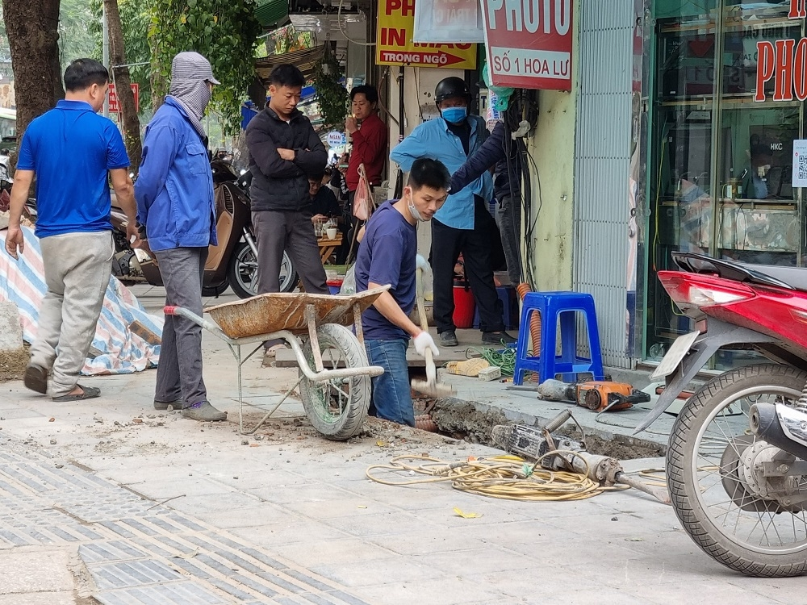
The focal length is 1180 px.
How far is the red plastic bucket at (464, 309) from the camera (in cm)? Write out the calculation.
Endpoints: (464, 286), (463, 328)
Physical size ≈ 38.0 cm
Size in pixels = √((464 − 463)² + (328 − 286)²) = 42 px
Depth = focal length × physical size ÷ size in pixels = 1180 × 38.0 ÷ 42 = 1067.6 cm
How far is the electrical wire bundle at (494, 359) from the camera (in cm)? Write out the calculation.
Endpoints: (466, 355), (515, 355)
Physical size ≈ 36.6 cm
Size in pixels = 515 − 466 = 49 px
Depth = focal length × physical size ÷ size in pixels = 1180 × 36.6 ÷ 49 = 881.4 cm
